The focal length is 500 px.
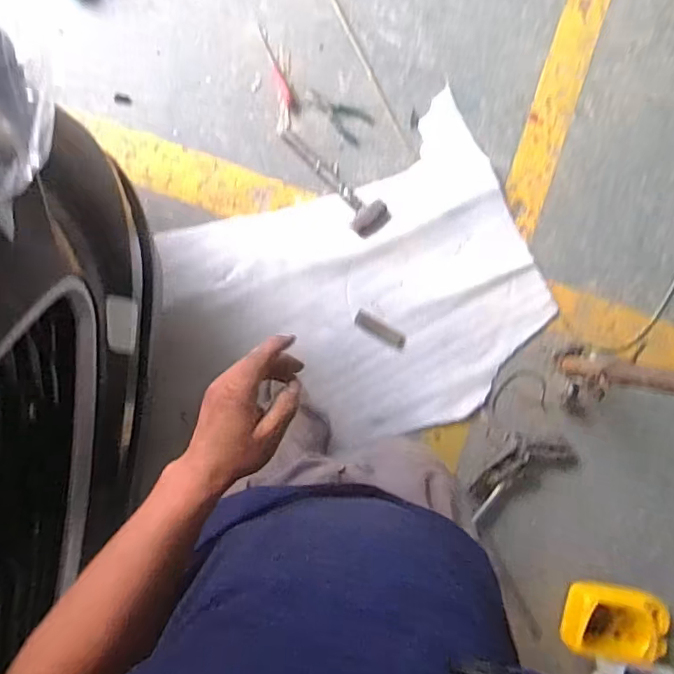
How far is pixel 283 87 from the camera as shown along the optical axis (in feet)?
4.430

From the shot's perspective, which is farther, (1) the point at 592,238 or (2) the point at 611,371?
(1) the point at 592,238

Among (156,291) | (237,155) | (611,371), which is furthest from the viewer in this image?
(237,155)

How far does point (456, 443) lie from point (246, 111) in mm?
1071

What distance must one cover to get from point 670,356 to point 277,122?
50.84 inches

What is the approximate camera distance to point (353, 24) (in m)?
1.370

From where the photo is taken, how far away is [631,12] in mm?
1410

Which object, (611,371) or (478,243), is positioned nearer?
(611,371)

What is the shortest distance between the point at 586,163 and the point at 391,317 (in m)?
0.719

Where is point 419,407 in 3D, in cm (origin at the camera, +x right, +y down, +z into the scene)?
(22.7, 19.4, 137.1)

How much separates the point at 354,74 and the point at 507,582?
4.822ft

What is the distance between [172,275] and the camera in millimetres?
1283

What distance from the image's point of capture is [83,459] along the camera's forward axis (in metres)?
0.719

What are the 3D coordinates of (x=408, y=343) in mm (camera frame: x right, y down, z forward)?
(199, 19, 1377)

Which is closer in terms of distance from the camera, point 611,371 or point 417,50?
point 611,371

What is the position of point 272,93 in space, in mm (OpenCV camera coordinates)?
(-173, -652, 1349)

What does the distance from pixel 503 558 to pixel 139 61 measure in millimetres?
1666

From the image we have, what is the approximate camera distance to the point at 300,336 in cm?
136.8

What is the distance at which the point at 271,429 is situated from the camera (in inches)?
17.47

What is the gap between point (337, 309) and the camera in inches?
54.05

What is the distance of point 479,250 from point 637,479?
2.749 ft

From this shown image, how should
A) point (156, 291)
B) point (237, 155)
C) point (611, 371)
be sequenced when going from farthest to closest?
point (237, 155), point (611, 371), point (156, 291)

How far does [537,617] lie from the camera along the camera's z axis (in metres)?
1.377
